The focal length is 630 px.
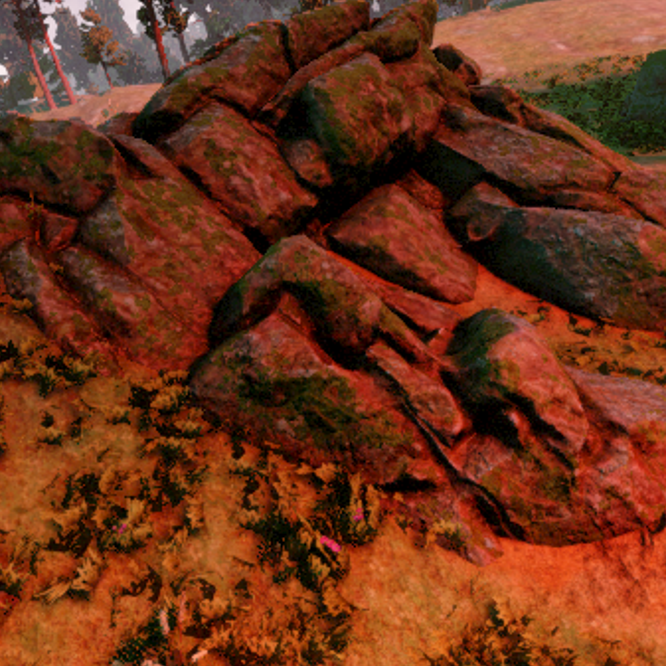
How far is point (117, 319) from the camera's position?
681 cm

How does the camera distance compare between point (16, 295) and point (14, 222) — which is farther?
point (14, 222)

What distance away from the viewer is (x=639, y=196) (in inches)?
407

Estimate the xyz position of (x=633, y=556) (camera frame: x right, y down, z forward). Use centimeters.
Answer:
(252, 182, 630)

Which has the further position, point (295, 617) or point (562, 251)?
point (562, 251)

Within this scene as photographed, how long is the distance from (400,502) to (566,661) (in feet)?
5.45

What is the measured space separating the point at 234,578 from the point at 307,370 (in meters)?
1.92

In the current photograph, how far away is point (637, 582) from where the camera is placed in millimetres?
6144

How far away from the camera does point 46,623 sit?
5024 mm

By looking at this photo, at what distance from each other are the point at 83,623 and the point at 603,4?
48658 mm

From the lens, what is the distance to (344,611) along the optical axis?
5.71 metres

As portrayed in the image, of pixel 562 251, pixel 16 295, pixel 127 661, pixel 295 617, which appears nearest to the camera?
pixel 127 661

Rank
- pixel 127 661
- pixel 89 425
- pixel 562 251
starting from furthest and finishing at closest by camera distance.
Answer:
pixel 562 251, pixel 89 425, pixel 127 661

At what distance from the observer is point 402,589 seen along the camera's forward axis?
5.96 meters

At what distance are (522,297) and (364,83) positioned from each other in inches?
153

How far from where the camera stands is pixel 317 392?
6.42 metres

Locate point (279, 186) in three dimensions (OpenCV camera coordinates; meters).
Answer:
(-0.77, -2.11, 8.81)

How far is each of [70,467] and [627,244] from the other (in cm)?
753

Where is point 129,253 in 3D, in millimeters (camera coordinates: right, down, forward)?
(-2453, -958, 7307)

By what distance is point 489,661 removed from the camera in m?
5.63

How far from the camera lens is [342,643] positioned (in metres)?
5.52

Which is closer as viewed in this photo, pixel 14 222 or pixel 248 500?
pixel 248 500

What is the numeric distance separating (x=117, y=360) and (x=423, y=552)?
3512mm
